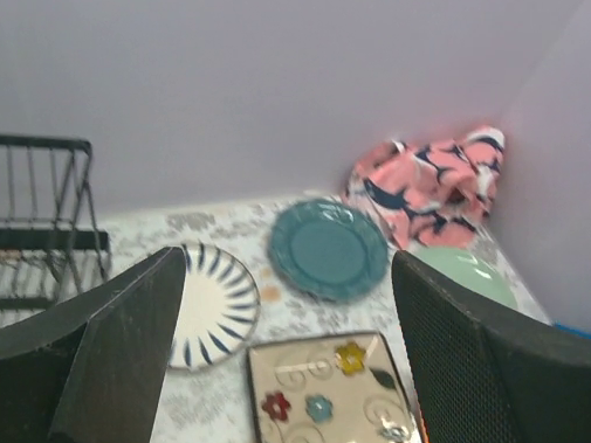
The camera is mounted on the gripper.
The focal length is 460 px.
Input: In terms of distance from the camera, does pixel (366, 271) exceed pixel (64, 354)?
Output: Yep
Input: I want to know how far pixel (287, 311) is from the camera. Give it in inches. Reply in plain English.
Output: The depth is 27.6 in.
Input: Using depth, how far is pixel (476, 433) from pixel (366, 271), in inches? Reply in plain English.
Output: I'd say 27.0 in.
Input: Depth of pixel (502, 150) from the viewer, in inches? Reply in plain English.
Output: It's roughly 33.7 in from the lens.
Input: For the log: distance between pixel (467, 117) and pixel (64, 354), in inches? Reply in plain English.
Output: Best guess: 35.5 in.
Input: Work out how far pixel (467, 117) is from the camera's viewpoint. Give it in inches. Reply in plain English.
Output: That's 34.2 in.
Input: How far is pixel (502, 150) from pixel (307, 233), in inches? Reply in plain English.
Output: I get 15.9 in.
